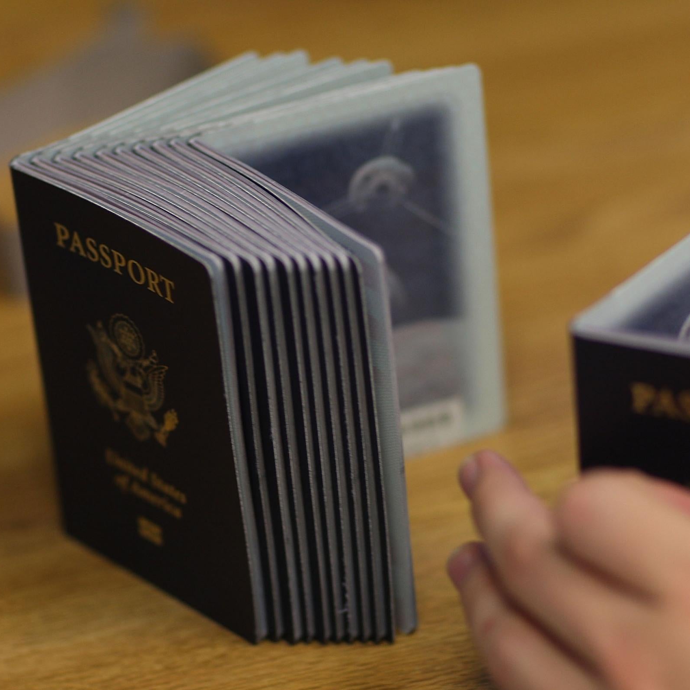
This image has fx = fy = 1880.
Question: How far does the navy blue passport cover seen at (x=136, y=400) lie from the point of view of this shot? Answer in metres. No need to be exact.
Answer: 0.58 m

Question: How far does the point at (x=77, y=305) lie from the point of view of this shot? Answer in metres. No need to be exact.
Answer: 0.58 m

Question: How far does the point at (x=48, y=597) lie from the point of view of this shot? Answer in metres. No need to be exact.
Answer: 0.61 m

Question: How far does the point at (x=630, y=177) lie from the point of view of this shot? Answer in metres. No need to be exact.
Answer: 0.85 m

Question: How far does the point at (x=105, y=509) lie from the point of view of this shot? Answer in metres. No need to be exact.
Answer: 0.62 m

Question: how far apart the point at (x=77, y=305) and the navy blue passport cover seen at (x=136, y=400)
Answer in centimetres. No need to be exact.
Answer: 4 cm

